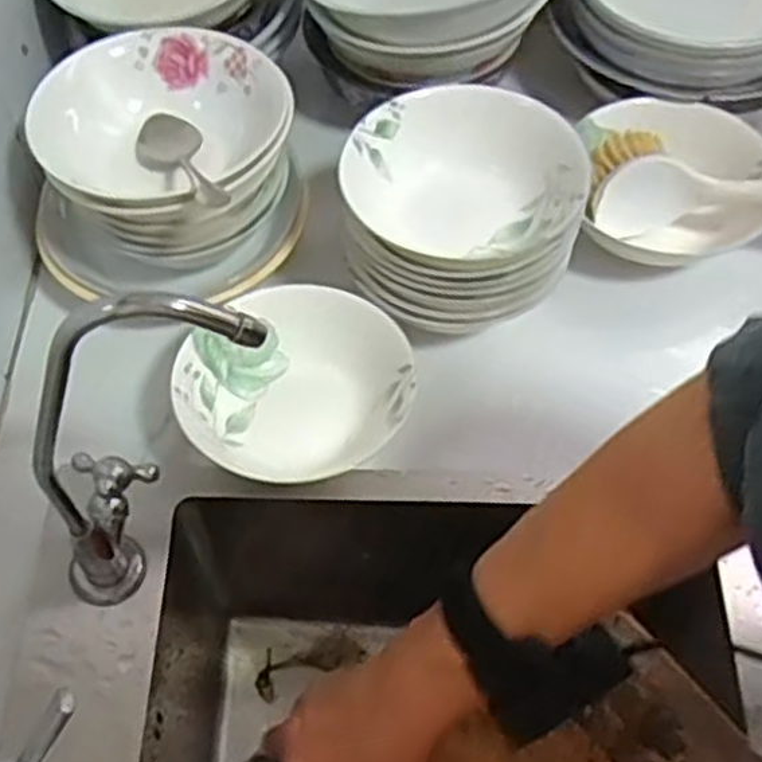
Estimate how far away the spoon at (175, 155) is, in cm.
54.7
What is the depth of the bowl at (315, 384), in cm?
54.5
